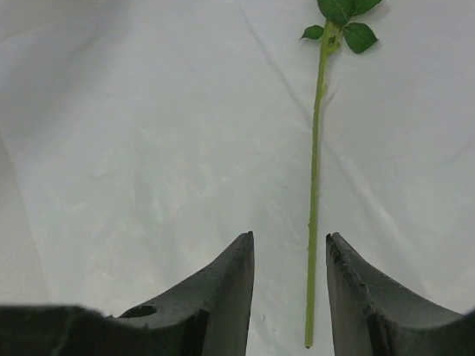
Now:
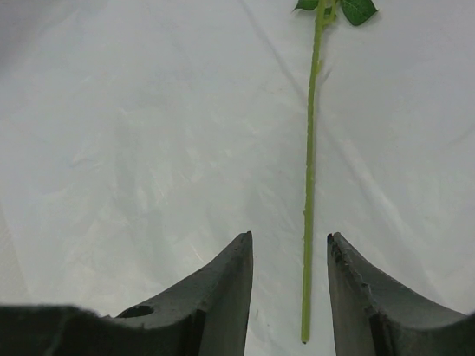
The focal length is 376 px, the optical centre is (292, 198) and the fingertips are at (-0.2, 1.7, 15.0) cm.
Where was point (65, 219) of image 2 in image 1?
[86, 229]
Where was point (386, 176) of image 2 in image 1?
[385, 191]
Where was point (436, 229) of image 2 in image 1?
[432, 241]
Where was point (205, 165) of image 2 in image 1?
[217, 180]
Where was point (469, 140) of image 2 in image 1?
[463, 159]
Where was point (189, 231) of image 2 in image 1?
[201, 242]
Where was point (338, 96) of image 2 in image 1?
[340, 118]
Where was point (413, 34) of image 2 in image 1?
[410, 61]
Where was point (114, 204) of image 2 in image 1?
[132, 215]
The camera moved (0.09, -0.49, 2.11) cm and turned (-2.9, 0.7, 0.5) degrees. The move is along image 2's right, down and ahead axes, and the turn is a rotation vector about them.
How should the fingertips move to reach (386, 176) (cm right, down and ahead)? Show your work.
Match in image 1: (385, 191)
Lens distortion: small
With the camera's turn undone = (385, 191) rotated by (2.9, -0.7, -0.5) degrees = (380, 171)
Disparity in x = 380 - 386 = -6 px, too small to triangulate
Depth ~ 29.1 cm
Right of the camera = (x - centre x) * depth / focal length = (386 - 292) * 29.1 / 376 = 7.3 cm
Down from the camera = (y - centre y) * depth / focal length = (176 - 198) * 29.1 / 376 = -1.7 cm
Offset = (right, down, depth) - fingertips = (7.3, -1.7, 29.1) - (-0.2, 1.7, 15.0) = (7.5, -3.4, 14.1) cm
Would the fingertips close on that exact spot? no
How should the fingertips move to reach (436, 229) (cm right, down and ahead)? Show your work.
Match in image 1: (432, 241)
Lens distortion: small, but the shift is too small to rely on once the turn is undone
Depth ~ 27.7 cm
Right of the camera = (x - centre x) * depth / focal length = (436 - 292) * 27.7 / 376 = 10.6 cm
Down from the camera = (y - centre y) * depth / focal length = (229 - 198) * 27.7 / 376 = 2.3 cm
Offset = (right, down, depth) - fingertips = (10.6, 2.3, 27.7) - (-0.2, 1.7, 15.0) = (10.8, 0.6, 12.7) cm
Would the fingertips close on that exact spot? no
